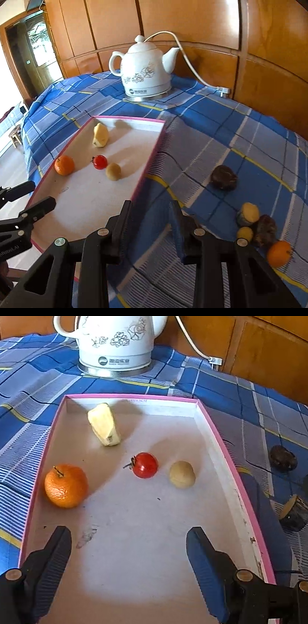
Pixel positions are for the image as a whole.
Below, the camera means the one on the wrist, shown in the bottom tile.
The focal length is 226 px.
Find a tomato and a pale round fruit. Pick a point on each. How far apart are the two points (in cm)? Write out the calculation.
Tomato: pixel (144, 465), depth ~ 21.7 cm
Pale round fruit: pixel (182, 474), depth ~ 21.0 cm
Offset in the image plane ~ 3.6 cm
Depth offset = 21.7 - 21.0 = 0.7 cm
Total distance = sqrt(offset in the image plane**2 + depth offset**2) = sqrt(3.6**2 + 0.7**2) = 3.7 cm
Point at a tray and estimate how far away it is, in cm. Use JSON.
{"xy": [215, 493], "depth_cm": 22.1}
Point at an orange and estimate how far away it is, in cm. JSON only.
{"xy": [65, 485], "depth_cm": 17.9}
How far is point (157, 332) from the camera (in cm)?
37.3
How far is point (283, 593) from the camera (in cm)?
6.3
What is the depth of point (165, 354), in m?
0.507
